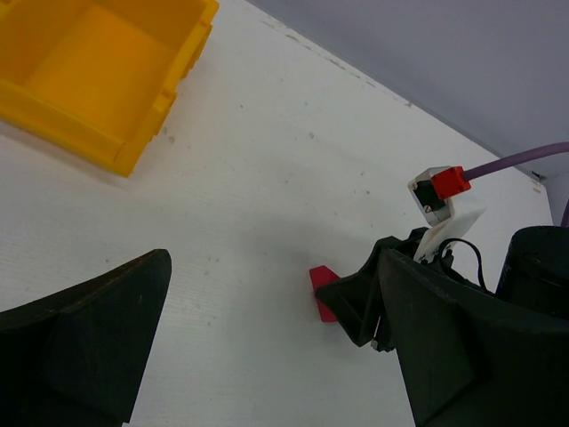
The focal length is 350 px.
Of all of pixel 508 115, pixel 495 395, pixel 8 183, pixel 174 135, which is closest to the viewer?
pixel 495 395

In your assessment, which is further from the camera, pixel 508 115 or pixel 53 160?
pixel 508 115

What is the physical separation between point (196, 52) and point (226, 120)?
0.079 metres

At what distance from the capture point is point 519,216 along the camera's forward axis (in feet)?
2.236

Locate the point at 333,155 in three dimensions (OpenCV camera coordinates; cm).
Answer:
(5.8, -8.0, 45.7)

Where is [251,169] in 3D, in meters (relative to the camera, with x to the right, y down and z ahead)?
(-0.043, -0.051, 0.383)

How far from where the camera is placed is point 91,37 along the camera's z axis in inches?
12.98

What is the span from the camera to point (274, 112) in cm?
42.5

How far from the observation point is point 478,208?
278 millimetres

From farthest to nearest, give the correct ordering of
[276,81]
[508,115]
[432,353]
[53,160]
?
[508,115]
[276,81]
[53,160]
[432,353]

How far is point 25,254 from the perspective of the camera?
0.838ft

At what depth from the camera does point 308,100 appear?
0.464 metres

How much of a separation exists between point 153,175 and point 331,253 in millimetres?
212

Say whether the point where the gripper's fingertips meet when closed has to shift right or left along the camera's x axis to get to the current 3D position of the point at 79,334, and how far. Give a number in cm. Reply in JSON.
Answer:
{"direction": "left", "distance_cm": 4.6}

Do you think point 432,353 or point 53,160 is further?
point 53,160

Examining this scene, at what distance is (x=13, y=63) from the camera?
260mm

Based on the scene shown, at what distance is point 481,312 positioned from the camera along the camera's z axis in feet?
0.252

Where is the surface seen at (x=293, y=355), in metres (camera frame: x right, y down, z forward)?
(0.004, 0.139, 0.346)

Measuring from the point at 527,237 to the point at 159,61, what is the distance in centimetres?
36.9

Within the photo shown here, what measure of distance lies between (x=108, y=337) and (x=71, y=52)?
1.049 feet

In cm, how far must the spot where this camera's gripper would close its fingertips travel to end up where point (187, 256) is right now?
19.1

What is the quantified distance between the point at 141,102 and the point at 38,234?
0.153 m

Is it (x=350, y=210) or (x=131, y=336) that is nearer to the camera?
(x=131, y=336)

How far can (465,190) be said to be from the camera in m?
0.262

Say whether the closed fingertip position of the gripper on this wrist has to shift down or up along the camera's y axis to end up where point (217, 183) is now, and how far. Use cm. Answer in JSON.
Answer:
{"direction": "up", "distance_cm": 5.8}

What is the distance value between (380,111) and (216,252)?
1.170 ft

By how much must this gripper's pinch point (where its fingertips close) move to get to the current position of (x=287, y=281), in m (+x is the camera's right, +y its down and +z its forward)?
(0.006, 0.044, 0.218)
